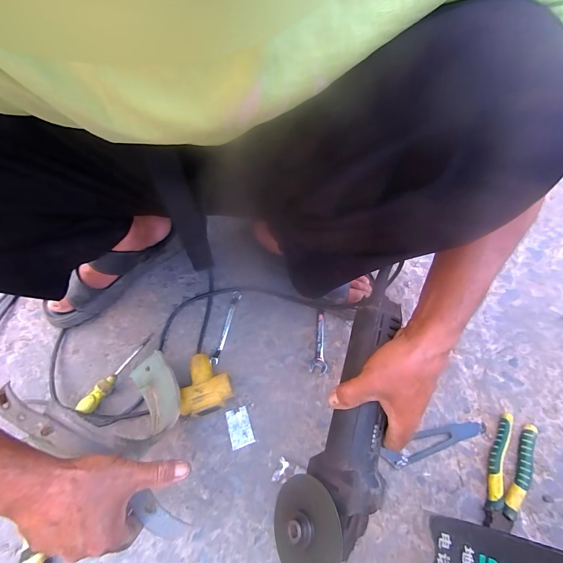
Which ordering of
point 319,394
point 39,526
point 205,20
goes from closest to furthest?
point 205,20 → point 39,526 → point 319,394

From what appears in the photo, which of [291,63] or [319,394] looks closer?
[291,63]

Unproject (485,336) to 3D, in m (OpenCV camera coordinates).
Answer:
(0.363, 0.099, 0.522)

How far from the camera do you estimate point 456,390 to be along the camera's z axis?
0.47 meters

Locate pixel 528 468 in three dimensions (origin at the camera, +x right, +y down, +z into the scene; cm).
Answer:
(35.3, 26.9, 41.4)

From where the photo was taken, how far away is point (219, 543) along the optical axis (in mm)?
391

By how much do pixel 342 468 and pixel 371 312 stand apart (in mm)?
167

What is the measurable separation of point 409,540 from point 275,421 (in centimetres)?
23.5

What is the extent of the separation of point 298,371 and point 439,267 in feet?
0.91

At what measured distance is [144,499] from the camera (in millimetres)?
325

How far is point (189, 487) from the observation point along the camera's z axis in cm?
42.0

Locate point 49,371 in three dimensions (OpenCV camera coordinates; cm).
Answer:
(-38.5, 15.1, 48.9)

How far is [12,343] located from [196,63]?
0.59 metres

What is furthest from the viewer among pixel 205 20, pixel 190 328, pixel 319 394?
pixel 190 328

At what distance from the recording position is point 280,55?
0.16 metres

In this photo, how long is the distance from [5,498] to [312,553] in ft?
0.85

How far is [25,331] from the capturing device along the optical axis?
0.53 meters

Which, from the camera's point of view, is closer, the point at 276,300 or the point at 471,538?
the point at 471,538

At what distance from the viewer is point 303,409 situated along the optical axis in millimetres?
463

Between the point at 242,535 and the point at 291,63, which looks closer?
the point at 291,63

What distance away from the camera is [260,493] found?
0.41 metres

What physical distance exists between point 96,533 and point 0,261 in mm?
322

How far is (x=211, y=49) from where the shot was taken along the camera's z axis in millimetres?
165
